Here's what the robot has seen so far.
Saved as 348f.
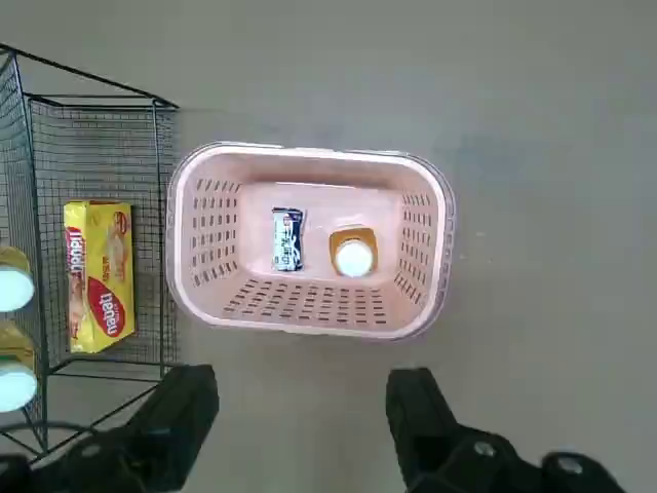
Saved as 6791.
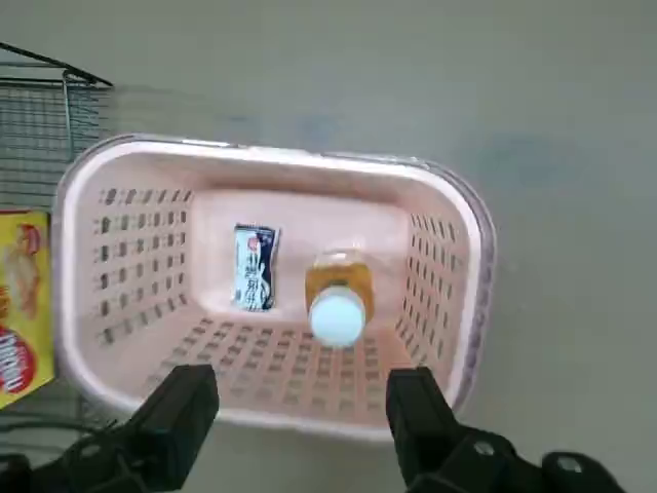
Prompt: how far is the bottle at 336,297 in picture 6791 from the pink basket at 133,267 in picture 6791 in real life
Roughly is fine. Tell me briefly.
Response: 19 cm

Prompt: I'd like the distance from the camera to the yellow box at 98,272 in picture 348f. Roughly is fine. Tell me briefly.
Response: Approximately 53 cm.

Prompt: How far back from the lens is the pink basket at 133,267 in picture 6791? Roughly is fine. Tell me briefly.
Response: Somewhere near 34 cm.

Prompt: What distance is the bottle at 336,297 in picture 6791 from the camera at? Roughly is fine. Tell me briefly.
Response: Maybe 28 cm.

